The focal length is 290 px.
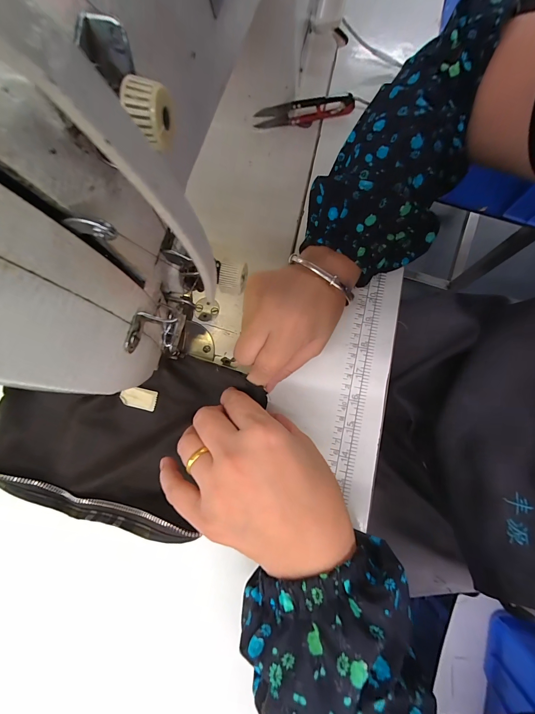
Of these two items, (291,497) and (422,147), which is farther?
(422,147)

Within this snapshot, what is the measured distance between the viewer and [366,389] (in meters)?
0.27

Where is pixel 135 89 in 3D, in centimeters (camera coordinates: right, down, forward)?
(-3.3, -6.7, 7.4)

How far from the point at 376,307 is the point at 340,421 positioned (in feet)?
0.38

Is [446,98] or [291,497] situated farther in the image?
[446,98]

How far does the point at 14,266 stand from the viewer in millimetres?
77

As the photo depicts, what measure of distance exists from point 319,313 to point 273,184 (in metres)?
0.19

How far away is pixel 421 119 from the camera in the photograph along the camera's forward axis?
9.12 inches

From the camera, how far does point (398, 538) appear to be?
1.234 ft

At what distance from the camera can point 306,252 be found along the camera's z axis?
0.25m

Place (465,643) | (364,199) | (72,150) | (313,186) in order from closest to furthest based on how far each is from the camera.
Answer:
(72,150) < (364,199) < (313,186) < (465,643)

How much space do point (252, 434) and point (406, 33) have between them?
81.2 centimetres

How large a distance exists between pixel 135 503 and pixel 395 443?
1.155ft

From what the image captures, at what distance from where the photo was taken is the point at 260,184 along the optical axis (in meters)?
0.32

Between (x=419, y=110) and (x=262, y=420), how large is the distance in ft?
0.89

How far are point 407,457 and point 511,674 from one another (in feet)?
1.34

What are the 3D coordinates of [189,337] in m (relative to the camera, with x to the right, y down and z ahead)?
(-0.077, -0.018, 0.289)

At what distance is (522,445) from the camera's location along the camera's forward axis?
24.0 centimetres

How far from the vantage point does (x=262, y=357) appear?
0.22 m

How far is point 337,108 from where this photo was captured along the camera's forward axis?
316 mm

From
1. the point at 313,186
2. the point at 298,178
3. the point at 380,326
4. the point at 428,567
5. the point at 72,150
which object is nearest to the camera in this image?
the point at 72,150

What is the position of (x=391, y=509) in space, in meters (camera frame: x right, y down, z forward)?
(0.170, 0.211, 0.395)

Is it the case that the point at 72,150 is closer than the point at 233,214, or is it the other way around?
the point at 72,150
